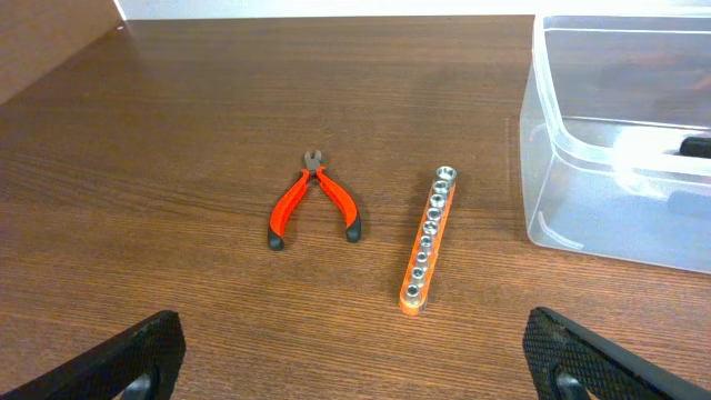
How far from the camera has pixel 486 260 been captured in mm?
255

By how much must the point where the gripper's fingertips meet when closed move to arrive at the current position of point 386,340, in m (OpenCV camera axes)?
(0.019, 0.053, 0.128)

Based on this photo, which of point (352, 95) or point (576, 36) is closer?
point (576, 36)

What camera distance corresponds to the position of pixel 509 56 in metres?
0.447

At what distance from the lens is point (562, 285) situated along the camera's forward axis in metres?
0.238

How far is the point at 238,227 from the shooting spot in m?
0.294

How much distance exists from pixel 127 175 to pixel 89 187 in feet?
0.116

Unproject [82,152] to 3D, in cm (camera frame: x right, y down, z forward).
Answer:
(-29.5, -5.2, 38.3)

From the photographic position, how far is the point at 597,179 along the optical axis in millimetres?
195

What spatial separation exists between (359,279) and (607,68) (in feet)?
0.926

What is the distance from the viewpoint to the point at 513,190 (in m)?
0.297

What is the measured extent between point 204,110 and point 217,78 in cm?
7.4

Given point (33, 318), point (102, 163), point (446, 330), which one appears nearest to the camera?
point (446, 330)

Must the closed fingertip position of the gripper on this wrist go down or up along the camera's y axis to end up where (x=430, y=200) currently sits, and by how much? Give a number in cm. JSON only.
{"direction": "up", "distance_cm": 3.4}

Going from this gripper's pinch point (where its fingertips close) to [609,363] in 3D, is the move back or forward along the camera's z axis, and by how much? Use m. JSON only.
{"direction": "back", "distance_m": 0.030}

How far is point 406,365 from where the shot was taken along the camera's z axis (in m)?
0.212

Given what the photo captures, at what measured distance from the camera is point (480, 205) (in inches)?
11.41

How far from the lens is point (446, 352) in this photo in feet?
0.705

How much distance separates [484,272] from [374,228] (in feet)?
0.284

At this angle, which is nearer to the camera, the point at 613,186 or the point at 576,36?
the point at 613,186

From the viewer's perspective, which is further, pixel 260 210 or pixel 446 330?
pixel 260 210

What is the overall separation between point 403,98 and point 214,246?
0.251 metres

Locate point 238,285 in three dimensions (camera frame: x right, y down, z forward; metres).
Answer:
(-0.085, 0.060, 0.258)

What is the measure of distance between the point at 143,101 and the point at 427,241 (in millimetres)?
398

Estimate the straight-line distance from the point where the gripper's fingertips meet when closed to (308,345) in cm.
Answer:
14.5

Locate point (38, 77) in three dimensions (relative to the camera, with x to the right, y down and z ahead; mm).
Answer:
(-457, -178, 512)

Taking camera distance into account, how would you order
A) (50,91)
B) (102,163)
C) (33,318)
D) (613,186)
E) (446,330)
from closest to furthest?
1. (613,186)
2. (446,330)
3. (33,318)
4. (102,163)
5. (50,91)
